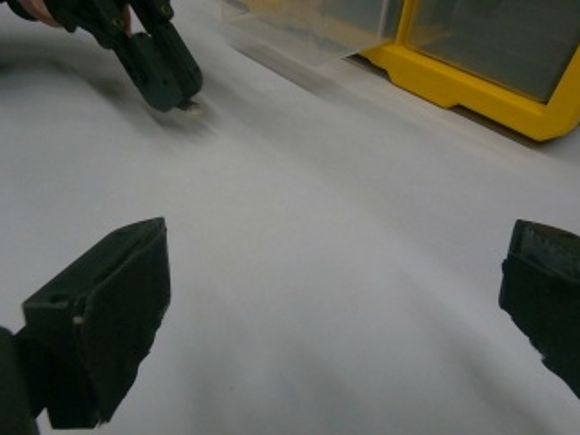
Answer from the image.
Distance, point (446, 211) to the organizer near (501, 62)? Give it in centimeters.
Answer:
~12.3 centimetres.
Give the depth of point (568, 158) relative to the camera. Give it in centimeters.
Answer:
~24.5 centimetres.
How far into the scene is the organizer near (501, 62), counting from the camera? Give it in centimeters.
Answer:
~25.2 centimetres.
